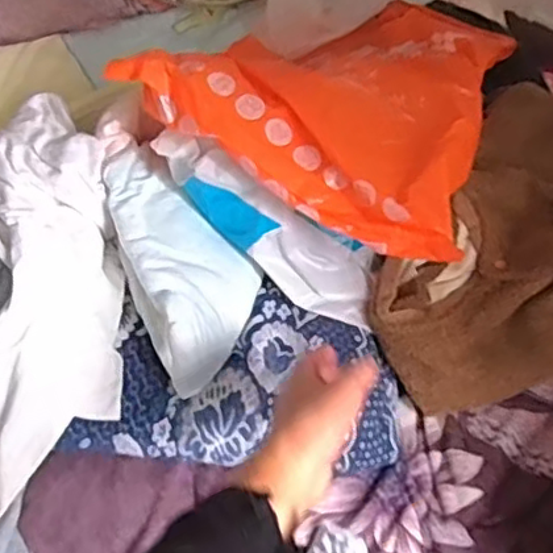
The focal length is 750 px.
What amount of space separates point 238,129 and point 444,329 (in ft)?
0.90

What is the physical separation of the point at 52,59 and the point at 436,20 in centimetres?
48.5

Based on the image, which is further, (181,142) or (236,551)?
(181,142)

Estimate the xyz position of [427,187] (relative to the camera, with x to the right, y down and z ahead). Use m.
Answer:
(0.136, -0.080, 0.664)

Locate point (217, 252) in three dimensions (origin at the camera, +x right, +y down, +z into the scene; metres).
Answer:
(-0.058, -0.025, 0.748)

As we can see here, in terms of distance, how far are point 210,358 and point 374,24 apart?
46.6 centimetres

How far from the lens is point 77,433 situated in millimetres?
697

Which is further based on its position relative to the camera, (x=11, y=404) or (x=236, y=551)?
(x=11, y=404)

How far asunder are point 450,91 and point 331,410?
38.3 cm

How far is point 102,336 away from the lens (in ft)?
2.33

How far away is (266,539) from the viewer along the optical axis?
0.42 m

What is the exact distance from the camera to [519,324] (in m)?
0.71

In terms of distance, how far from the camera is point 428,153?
0.67 metres

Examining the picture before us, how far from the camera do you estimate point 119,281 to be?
29.86 inches

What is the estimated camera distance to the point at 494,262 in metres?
0.74

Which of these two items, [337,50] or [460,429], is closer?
[460,429]

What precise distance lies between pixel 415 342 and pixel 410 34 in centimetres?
38.5

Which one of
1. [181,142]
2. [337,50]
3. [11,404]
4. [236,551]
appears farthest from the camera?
[337,50]

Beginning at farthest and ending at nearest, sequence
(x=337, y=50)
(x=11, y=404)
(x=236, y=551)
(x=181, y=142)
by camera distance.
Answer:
(x=337, y=50) > (x=181, y=142) > (x=11, y=404) > (x=236, y=551)

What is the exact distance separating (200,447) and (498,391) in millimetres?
290

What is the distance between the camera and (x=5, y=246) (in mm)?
713

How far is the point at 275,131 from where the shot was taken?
0.69 m

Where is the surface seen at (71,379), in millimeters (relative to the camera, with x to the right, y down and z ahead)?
(-182, 91, 682)
